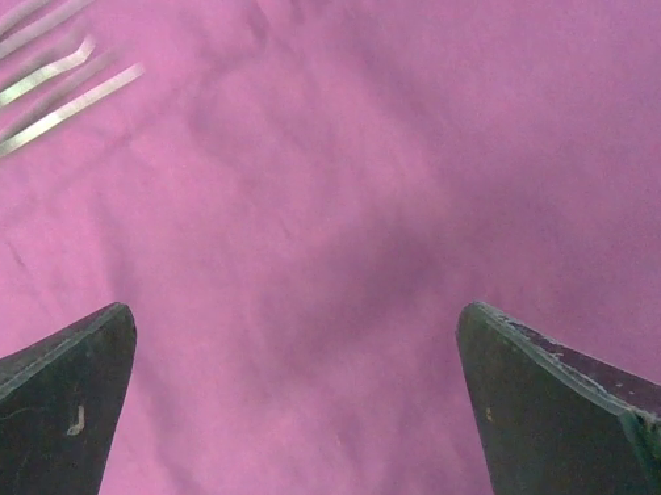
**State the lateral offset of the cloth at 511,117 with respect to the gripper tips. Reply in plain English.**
Something like 0.106 meters to the right.

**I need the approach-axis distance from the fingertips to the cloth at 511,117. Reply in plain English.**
Roughly 0.147 meters ahead of the tips.

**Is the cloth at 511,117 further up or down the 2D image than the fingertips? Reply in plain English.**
The cloth at 511,117 is further up in the 2D image.

